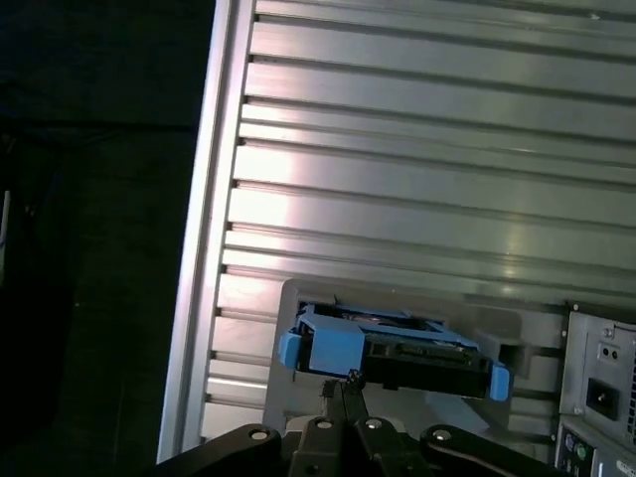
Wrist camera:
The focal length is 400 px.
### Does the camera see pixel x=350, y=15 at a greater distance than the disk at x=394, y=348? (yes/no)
yes

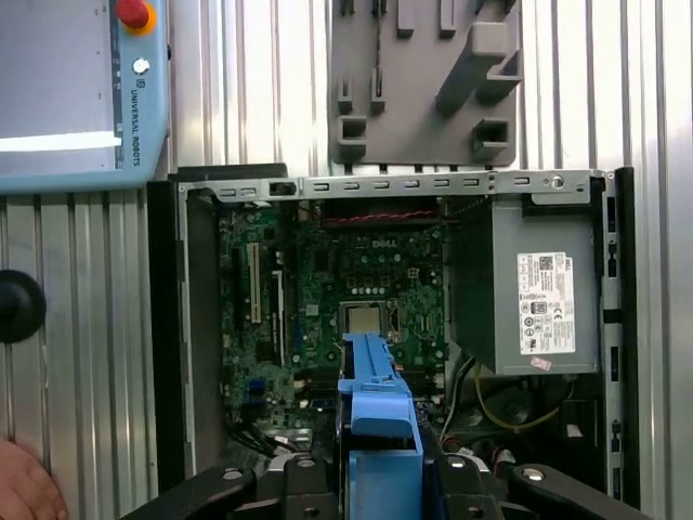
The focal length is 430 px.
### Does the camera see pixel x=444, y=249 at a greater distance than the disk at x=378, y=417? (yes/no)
yes

